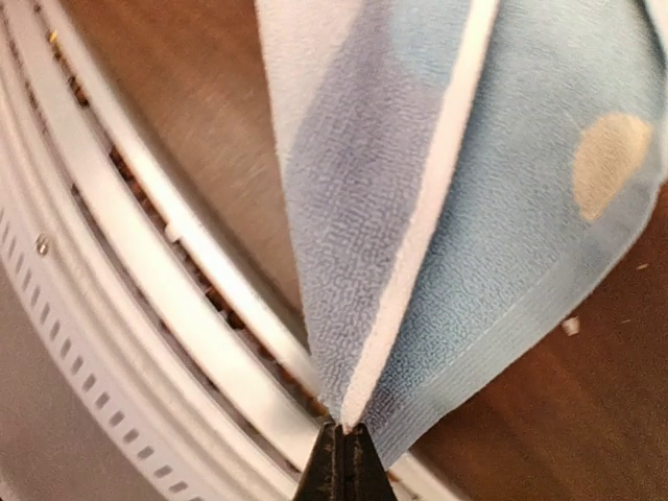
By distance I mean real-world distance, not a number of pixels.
[request] how far the spot at x=521, y=368 from the spot at x=311, y=249
[reply] 0.078 m
[request] how far the spot at x=396, y=88 from the spot at x=396, y=340
[reply] 0.073 m
[request] how far the spot at x=615, y=447 from the spot at x=80, y=189
[reply] 0.251 m
[request] In this photo, does the spot at x=80, y=189 lie less than 0.071 m from the point the shot was taken from? (Y/N)
[reply] N
[request] What's the distance to the spot at x=615, y=447 from the camera position?
[reply] 0.096 m
[request] does the spot at x=124, y=286 exceed 0.06 m in distance from the camera
(Y/N)
[reply] Y
